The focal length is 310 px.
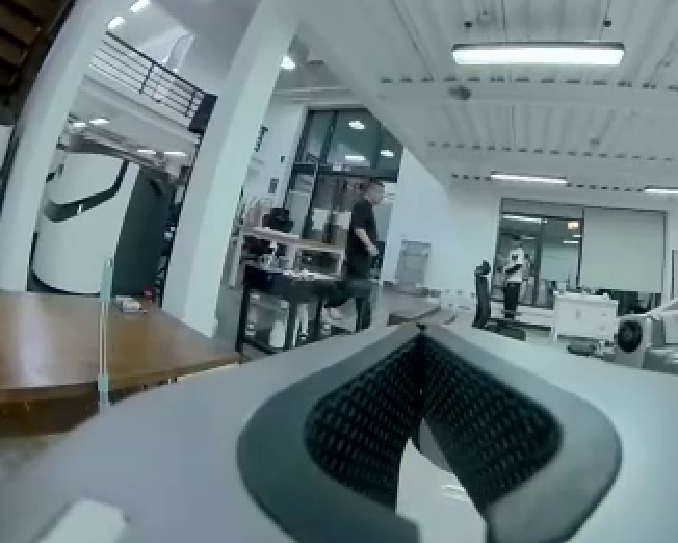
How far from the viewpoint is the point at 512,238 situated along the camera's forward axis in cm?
535.1

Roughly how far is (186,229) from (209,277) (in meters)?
0.292

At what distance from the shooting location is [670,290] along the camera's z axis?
12.205 feet

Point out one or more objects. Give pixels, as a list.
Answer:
- mop handle (102, 331)

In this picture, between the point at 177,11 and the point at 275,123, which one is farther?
the point at 275,123

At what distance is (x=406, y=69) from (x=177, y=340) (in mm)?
2804

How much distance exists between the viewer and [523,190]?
199.44 inches

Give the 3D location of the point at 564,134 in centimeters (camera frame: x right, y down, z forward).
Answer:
(269.9, -153.8, 287.0)

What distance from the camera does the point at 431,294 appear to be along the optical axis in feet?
20.188

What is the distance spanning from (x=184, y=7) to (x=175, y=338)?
289.94 inches

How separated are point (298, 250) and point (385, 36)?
2.426 metres

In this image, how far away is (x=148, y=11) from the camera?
5.012 meters

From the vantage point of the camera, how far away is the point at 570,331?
168.64 inches

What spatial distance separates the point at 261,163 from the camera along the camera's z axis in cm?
810.9

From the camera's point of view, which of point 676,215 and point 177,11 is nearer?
point 676,215

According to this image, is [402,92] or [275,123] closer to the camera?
[402,92]

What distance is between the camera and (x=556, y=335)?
14.465 ft

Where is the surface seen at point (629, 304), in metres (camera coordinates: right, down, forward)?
(5.134, 1.005, 4.386)
